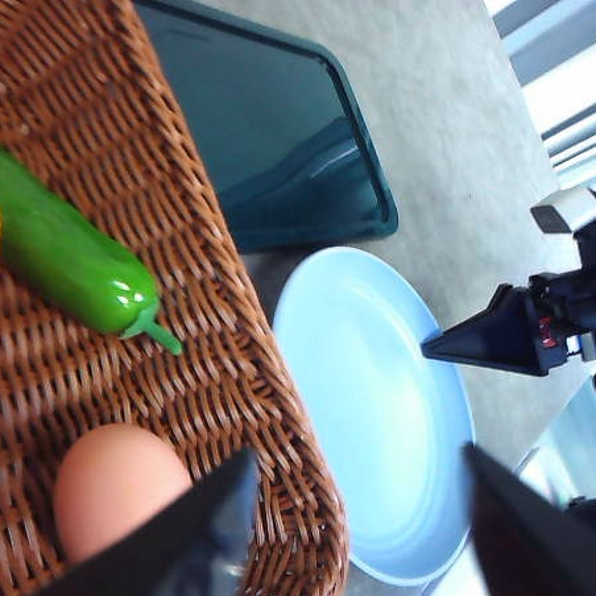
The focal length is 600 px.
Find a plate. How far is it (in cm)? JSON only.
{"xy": [376, 409], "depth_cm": 39.1}
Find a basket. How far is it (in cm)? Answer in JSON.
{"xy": [238, 356], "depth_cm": 24.4}
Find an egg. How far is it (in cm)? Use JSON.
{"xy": [119, 488], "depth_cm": 19.6}
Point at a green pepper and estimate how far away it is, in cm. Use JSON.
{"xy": [61, 257], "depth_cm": 21.4}
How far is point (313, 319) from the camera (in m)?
0.37
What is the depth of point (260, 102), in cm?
40.1
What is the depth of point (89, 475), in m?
0.20
